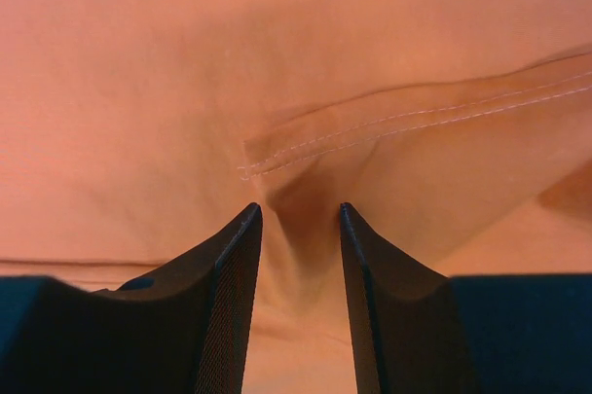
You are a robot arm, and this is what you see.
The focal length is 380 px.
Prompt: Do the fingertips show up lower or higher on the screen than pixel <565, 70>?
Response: In the 2D image, the fingertips appear lower than pixel <565, 70>.

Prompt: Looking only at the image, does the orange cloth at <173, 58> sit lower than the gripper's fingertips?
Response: No.

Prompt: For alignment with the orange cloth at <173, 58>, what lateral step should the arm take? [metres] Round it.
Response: My estimate is 0.05 metres left.

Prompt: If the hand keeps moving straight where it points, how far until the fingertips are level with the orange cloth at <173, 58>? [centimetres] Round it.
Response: Still 5 centimetres.

